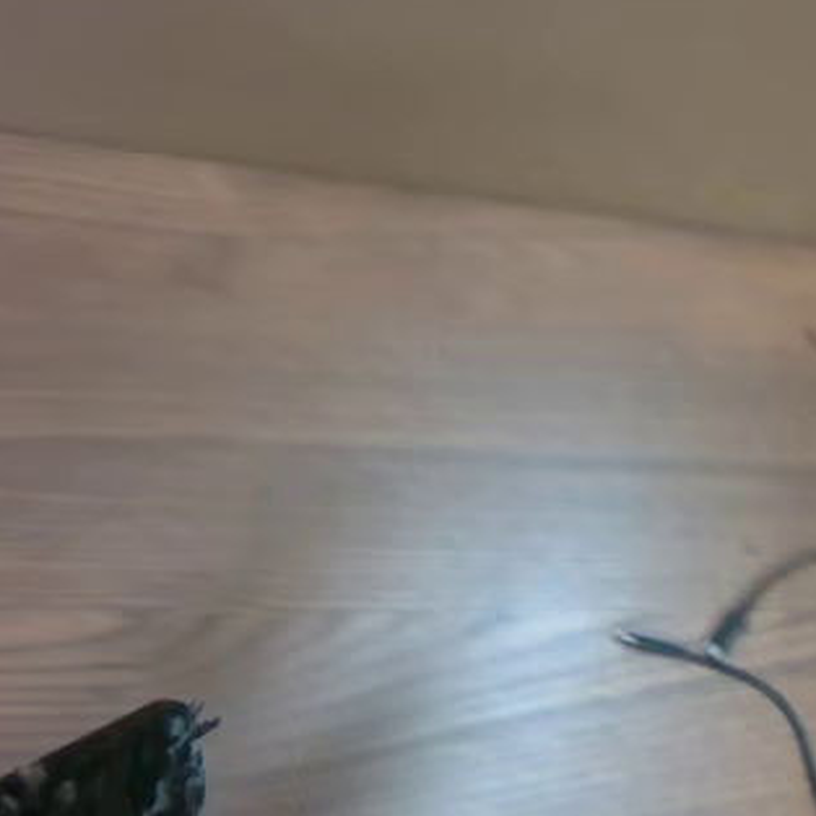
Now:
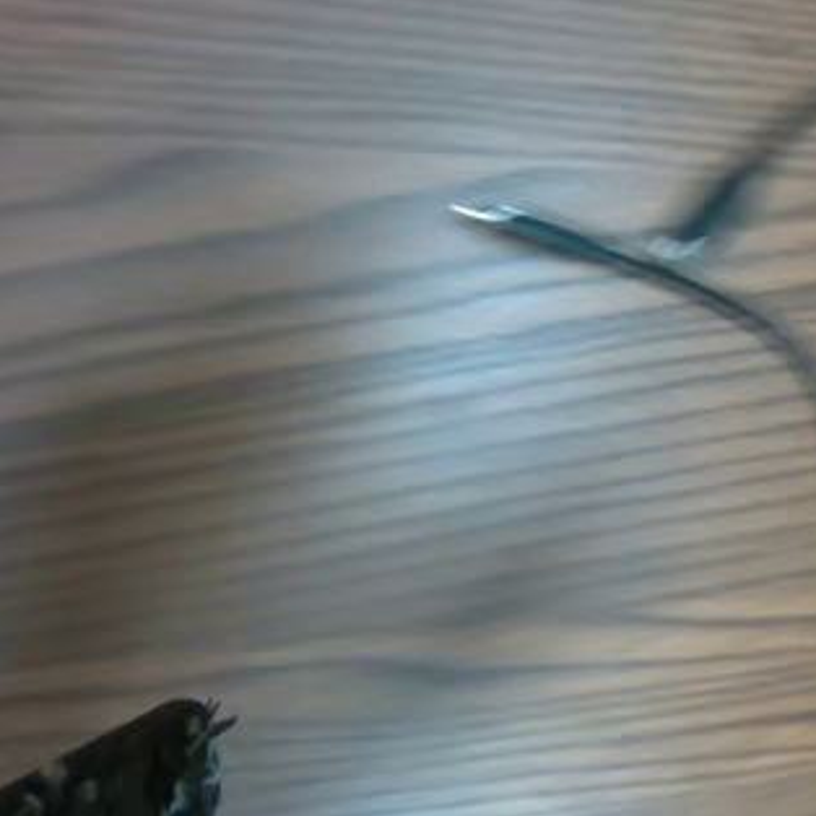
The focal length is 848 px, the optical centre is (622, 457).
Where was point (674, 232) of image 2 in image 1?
[710, 640]
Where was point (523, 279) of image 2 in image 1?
[638, 667]
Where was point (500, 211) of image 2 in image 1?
[633, 635]
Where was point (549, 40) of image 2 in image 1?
[652, 557]
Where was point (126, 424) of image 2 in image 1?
[471, 740]
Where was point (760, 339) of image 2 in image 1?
[760, 691]
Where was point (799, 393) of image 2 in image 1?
[783, 720]
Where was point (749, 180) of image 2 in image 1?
[748, 613]
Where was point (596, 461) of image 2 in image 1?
[679, 757]
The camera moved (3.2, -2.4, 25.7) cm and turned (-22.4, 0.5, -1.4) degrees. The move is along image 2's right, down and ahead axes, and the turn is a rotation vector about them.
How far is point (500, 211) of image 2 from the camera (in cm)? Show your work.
Match in image 1: (633, 635)
Lens distortion: small
Corrected for the turn = (633, 635) rotated by (22.4, -0.5, 1.4) degrees = (625, 299)
Parallax in x = 625 - 500 = 125 px
Pixels from centre = 625 - 622 = 3 px
Depth = (focal length · move right - pixels from centre · move ahead) / parallax = (848 · 3.2 - 3 · 25.7) / 125 = (2713.6 - 77.1) / 125 = 2636.5 / 125 = 21.1 cm
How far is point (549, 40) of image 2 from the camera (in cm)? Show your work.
Match in image 1: (652, 557)
Lens distortion: small
Corrected for the turn = (652, 557) rotated by (22.4, -0.5, 1.4) degrees = (647, 220)
Parallax in y = 220 - 40 = 180 px
Pixels from centre = 220 - 457 = -237 px
Depth = (focal length · move down - pixels from centre · move ahead) / parallax = (848 · (-2.4) - (-237) · 25.7) / 180 = (-2035.2 - (-6090.9)) / 180 = 4055.7 / 180 = 22.5 cm
